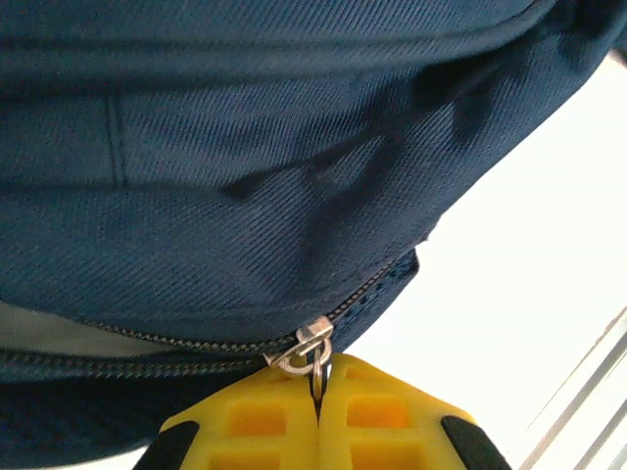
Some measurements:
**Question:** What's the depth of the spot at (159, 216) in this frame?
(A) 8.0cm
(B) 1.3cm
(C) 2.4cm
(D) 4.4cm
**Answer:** (A)

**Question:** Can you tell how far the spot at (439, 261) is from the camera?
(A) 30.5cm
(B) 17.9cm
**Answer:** (B)

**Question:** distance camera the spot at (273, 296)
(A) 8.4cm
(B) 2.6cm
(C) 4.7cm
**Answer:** (A)

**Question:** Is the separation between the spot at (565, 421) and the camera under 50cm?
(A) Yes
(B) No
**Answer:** (A)

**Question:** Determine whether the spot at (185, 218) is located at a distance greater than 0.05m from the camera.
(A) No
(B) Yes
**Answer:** (B)

